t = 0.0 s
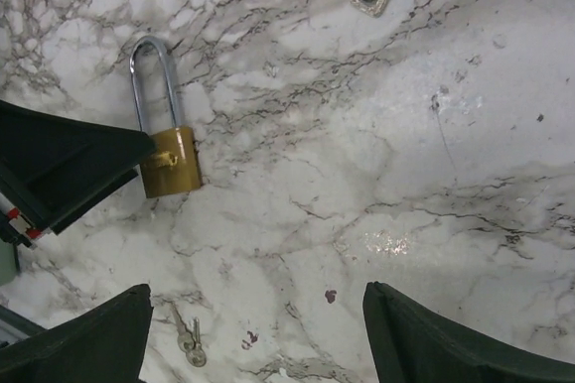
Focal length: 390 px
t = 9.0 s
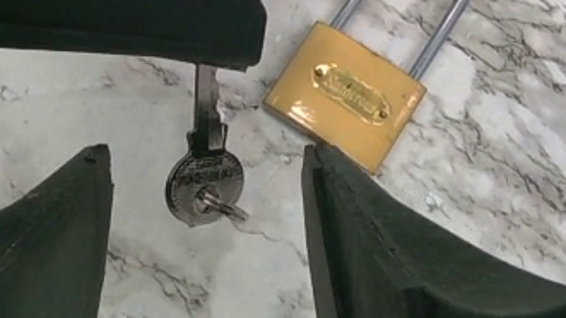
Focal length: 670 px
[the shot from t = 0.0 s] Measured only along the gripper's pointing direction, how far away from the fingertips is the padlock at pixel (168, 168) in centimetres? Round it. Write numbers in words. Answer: fourteen centimetres
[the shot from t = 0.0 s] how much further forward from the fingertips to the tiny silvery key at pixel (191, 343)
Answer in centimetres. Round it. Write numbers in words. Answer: seven centimetres
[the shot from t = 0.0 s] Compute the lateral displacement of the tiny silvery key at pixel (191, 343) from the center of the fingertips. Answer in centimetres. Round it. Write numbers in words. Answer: seven centimetres left
